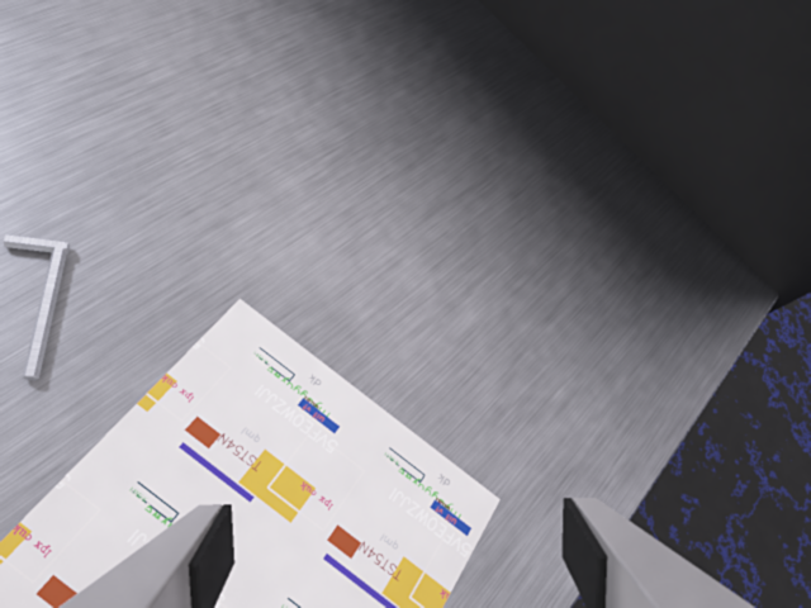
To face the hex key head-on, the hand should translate 19.9 cm to the left and 2.8 cm up.
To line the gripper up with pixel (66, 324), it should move 19.0 cm to the left and 1.2 cm up.
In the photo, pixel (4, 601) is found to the left of the gripper.
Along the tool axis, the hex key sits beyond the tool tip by 21.9 cm.
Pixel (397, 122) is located 41.5 cm from the end effector's fingertips.
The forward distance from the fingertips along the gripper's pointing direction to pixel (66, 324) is 22.1 cm.
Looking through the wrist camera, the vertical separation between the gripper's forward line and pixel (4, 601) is 10.8 cm down.
